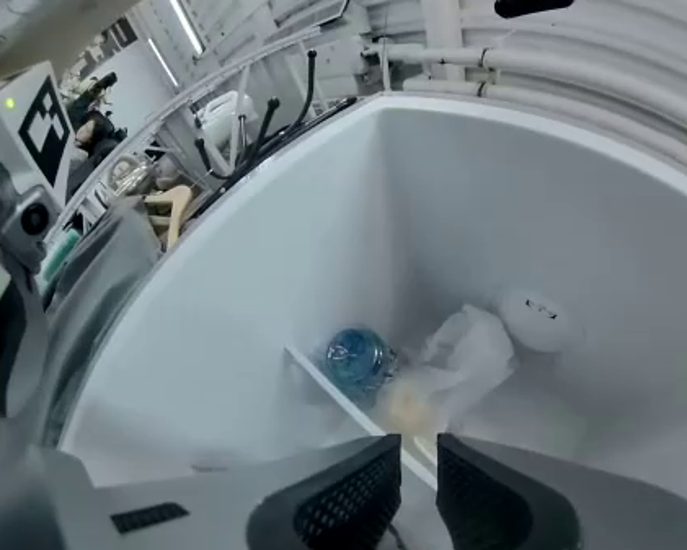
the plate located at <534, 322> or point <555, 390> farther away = point <555, 390>
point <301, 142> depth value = 21.9 cm
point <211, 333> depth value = 21.7 cm
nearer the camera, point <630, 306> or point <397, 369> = point <630, 306>
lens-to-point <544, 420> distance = 28.7 cm
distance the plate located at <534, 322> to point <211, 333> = 33.5 cm
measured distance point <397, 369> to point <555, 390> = 28.4 cm
